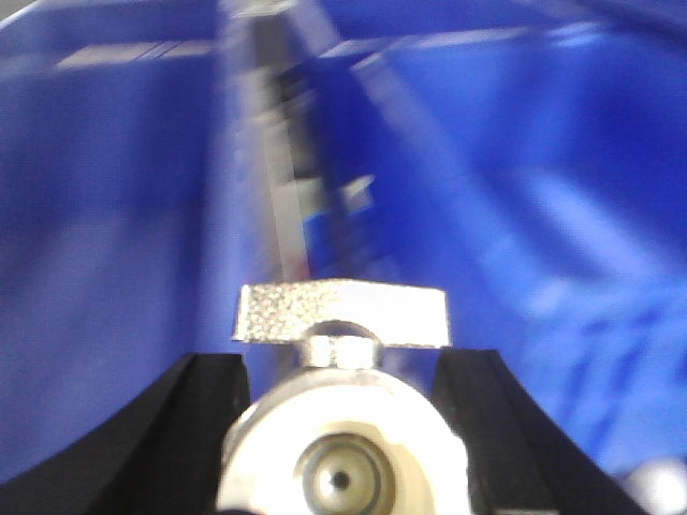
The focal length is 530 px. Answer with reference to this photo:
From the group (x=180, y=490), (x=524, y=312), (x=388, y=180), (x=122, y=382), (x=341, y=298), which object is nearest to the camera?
(x=180, y=490)

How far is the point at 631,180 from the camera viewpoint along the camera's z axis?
59.5 cm

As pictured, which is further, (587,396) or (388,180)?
(388,180)

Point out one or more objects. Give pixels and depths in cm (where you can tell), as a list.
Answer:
- pale rail (275,182)
- white-bodied valve (344,440): 9.1 cm

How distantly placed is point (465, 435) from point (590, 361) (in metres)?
0.217

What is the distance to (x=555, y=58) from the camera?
63.2 cm

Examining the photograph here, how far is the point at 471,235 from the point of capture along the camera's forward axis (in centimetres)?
29.6

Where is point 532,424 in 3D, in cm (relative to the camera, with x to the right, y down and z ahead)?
(3.2, 3.1, 8.6)

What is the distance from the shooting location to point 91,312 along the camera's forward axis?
46.4 centimetres

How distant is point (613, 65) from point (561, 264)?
254mm

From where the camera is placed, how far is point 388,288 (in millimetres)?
110

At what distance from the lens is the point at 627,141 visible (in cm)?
58.7

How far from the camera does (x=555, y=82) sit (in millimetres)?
626

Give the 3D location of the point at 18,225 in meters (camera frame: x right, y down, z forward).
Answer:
(-0.327, -0.008, 0.556)

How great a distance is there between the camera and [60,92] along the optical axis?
523mm

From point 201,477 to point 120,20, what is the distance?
964 mm

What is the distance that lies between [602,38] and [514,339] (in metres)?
0.524

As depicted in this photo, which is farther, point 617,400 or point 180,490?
point 617,400
